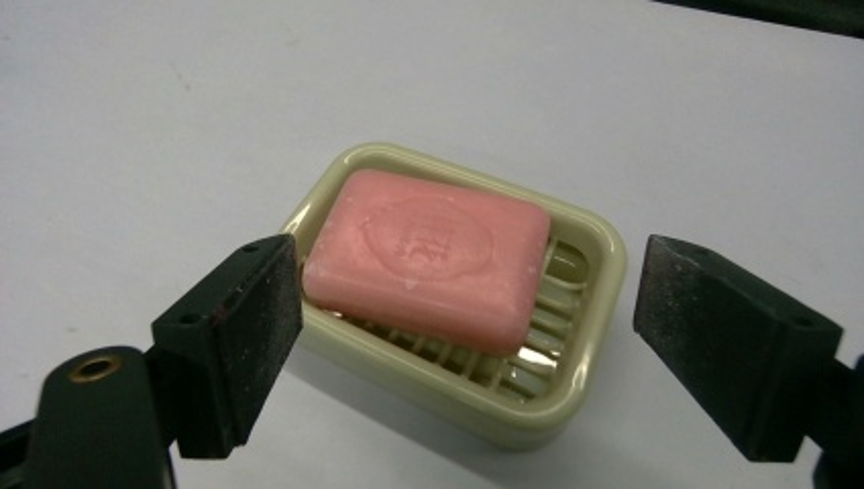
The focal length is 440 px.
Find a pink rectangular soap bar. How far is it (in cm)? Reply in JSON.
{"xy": [428, 253], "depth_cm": 14.6}
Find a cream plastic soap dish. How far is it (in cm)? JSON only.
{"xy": [585, 375], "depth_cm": 13.6}
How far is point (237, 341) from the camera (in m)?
0.070
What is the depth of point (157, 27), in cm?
29.5
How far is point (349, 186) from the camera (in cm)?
16.3
